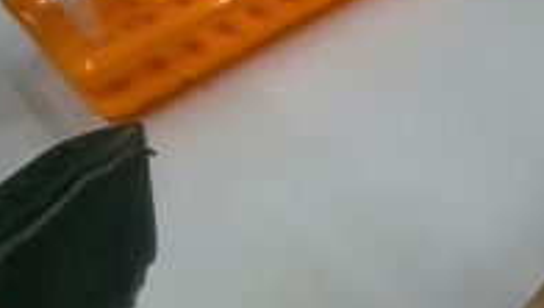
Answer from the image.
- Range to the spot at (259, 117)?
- That's 32.7 cm.
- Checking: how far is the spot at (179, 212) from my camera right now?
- Close to 29.2 cm.
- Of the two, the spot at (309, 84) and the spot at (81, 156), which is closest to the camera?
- Looks like the spot at (81, 156).
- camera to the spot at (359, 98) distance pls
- 32.0 cm or so.
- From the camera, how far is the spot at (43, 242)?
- That's 6.8 cm.
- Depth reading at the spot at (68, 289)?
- The spot at (68, 289) sits about 7.3 cm away.
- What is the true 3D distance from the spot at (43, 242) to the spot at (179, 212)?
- Close to 22.6 cm.
